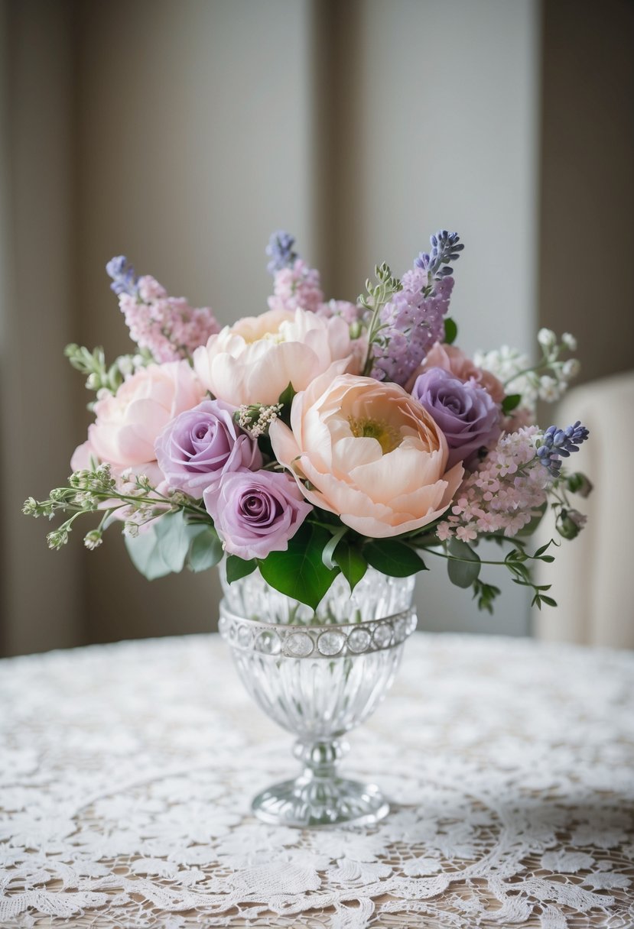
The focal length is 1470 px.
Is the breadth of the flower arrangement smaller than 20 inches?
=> yes
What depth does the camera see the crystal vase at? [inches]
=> It's 36 inches away.
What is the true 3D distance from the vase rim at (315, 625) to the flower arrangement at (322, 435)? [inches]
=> Around 6 inches.
